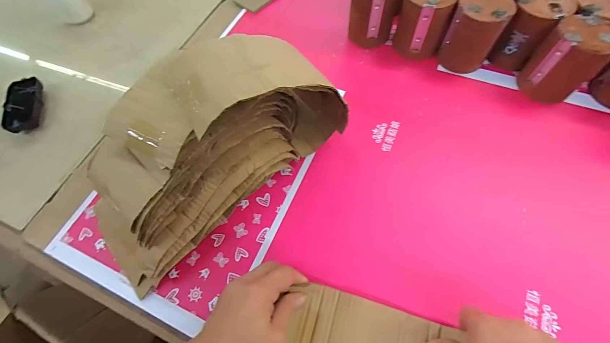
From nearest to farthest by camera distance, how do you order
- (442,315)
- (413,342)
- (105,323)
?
(413,342)
(442,315)
(105,323)

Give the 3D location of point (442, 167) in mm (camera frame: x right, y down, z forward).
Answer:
(203, -6, 416)

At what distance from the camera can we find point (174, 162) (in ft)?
0.966

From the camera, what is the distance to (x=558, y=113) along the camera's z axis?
442 millimetres

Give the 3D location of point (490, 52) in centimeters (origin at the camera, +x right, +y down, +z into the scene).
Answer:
(31.5, -20.1, 48.0)

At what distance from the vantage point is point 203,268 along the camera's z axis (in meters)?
0.370

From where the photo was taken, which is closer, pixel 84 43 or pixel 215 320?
pixel 215 320

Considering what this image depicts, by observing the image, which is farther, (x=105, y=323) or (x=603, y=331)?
(x=105, y=323)

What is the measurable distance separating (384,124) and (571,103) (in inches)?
11.62

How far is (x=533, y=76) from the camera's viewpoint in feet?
1.440

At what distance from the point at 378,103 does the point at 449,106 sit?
11.1cm

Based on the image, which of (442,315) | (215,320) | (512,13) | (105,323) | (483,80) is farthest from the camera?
(105,323)

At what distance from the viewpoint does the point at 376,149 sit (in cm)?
43.5

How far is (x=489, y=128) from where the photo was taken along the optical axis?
0.436m

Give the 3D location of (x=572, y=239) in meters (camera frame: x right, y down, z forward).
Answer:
(0.341, 0.087, 0.360)

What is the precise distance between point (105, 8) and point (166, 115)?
0.495m

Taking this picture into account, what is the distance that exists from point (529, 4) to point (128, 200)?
59.2 cm

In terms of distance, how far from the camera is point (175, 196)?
32.0 cm

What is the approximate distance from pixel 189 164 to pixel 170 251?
0.109 meters

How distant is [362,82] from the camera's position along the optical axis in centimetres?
49.4

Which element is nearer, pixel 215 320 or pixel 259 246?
pixel 215 320

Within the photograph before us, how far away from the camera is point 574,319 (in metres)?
0.321

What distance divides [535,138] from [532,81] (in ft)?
0.307
